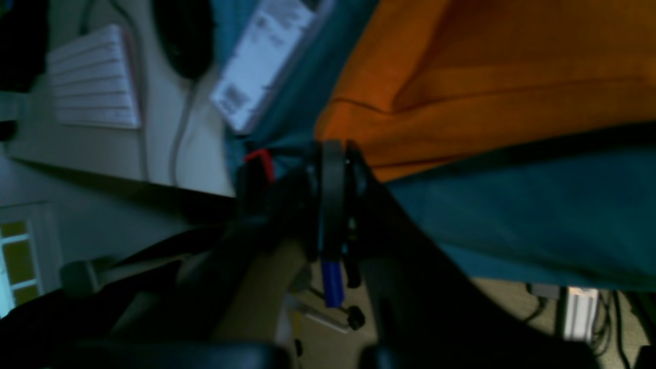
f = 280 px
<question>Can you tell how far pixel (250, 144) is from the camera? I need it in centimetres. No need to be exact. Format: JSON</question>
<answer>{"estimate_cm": 26}</answer>
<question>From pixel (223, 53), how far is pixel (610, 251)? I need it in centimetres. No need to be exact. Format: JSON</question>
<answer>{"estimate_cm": 31}</answer>
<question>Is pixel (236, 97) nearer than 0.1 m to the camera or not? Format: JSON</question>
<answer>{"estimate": false}</answer>
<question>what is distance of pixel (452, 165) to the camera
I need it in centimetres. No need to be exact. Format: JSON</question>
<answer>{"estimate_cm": 17}</answer>
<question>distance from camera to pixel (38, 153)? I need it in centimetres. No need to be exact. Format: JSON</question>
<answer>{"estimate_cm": 66}</answer>
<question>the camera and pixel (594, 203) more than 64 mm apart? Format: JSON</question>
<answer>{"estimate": true}</answer>
